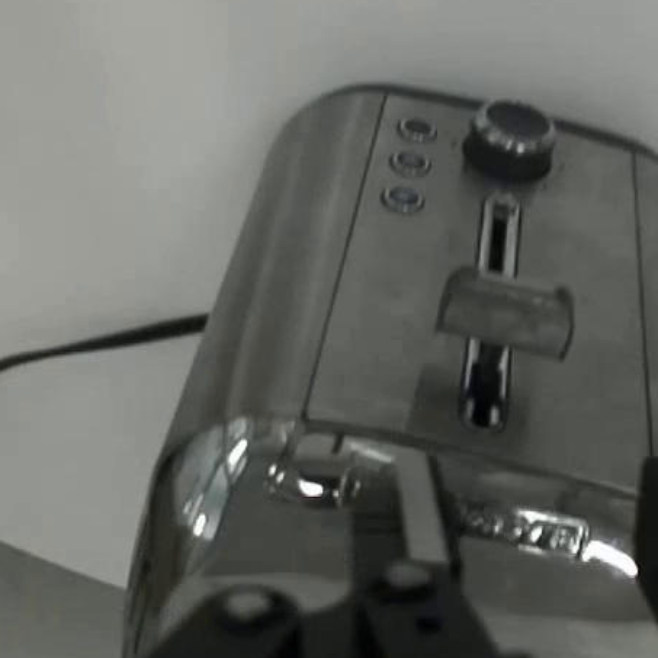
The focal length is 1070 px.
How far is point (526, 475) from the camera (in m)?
0.23
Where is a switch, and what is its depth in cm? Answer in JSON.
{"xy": [507, 314], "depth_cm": 23.8}
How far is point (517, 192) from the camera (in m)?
0.30
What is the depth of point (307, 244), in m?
0.28
